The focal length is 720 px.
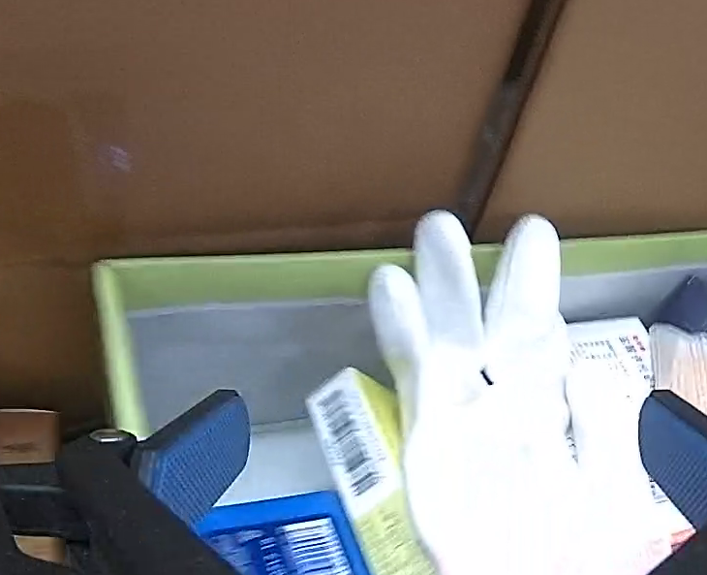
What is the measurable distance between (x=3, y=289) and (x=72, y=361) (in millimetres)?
38

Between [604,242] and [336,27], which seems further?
[604,242]

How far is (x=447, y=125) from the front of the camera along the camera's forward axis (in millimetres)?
230

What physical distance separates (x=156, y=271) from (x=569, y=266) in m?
0.152

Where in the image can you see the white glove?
(484, 403)

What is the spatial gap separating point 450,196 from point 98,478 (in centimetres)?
18.3

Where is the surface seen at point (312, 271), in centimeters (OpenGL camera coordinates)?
(-1.3, 0.5, -22.4)

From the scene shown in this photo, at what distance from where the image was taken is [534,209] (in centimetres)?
26.5

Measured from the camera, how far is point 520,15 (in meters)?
0.210

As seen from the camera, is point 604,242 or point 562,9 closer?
point 562,9

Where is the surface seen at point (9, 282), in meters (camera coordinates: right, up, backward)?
(-0.108, 0.000, -0.208)

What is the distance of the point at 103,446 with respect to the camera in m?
0.101

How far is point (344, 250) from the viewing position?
24.9 centimetres

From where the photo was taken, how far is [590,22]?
0.706 ft

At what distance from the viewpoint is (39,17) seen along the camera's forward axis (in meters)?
0.163

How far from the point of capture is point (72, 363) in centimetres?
23.6

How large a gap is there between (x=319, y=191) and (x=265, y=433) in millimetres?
97
